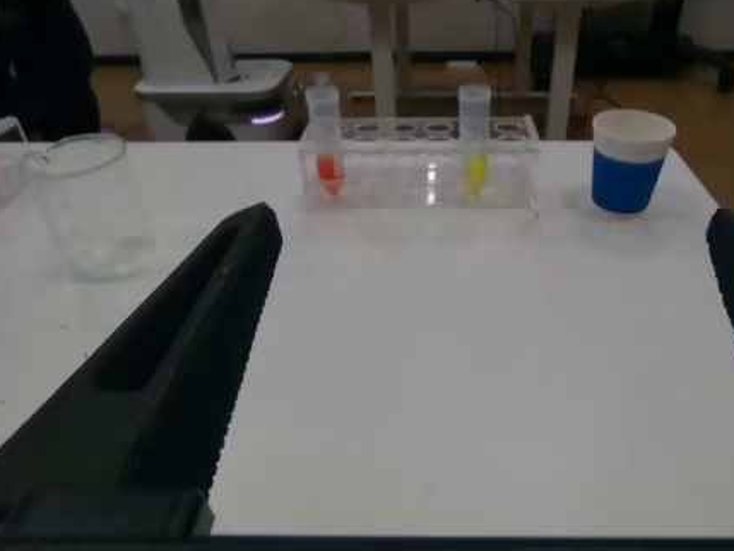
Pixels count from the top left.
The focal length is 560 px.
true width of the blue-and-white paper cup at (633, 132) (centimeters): 6
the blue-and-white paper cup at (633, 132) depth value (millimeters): 555
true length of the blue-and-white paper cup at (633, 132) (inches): 4
